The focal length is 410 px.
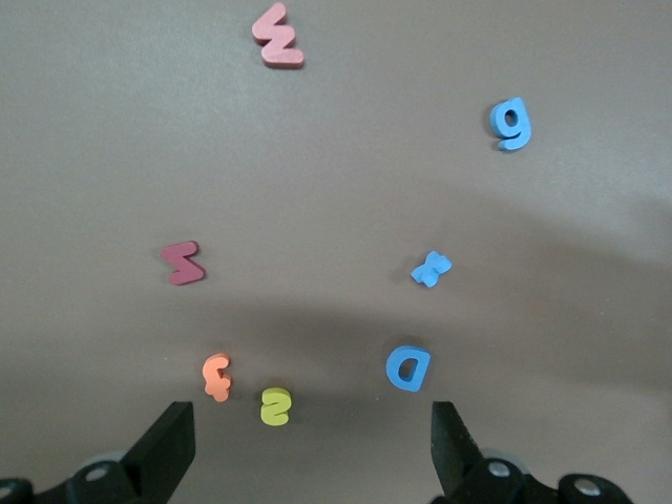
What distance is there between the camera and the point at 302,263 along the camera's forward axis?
0.904 ft

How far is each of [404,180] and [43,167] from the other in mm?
224

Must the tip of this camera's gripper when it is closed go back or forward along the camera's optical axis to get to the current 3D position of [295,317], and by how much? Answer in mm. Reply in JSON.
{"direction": "forward", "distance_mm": 117}

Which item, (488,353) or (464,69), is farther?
(488,353)

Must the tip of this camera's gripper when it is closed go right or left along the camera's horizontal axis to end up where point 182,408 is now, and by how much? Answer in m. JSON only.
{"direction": "left", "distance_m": 0.045}

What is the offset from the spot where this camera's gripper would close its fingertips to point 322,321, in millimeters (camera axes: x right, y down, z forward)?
(-1, -17, 120)

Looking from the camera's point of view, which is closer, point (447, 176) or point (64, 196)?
point (64, 196)

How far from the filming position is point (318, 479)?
304 mm

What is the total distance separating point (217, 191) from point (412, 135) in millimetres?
134

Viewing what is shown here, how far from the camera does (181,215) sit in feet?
0.844

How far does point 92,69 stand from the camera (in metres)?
0.236

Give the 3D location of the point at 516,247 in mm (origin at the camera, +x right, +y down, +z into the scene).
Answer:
(132, -7, 302)

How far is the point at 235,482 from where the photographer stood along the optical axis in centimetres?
29.3

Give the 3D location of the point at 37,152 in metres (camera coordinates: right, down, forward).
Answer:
(-0.178, -0.061, 0.238)

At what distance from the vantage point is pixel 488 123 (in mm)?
283

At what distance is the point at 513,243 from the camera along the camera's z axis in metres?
0.301

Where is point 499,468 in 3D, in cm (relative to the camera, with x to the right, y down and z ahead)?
(4.1, 5.4, 10.3)

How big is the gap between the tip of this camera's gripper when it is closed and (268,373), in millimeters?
127

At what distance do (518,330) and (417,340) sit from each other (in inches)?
3.24

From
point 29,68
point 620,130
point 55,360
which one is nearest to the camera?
point 29,68

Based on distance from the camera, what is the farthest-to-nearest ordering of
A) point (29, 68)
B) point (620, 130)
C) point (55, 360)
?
point (620, 130)
point (55, 360)
point (29, 68)

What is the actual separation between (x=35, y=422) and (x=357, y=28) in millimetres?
328

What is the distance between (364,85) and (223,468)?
0.928 ft

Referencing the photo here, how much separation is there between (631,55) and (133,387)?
421mm

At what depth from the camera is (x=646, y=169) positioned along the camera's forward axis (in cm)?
31.1

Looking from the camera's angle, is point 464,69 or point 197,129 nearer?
point 197,129

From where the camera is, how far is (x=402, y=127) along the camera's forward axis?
0.273m
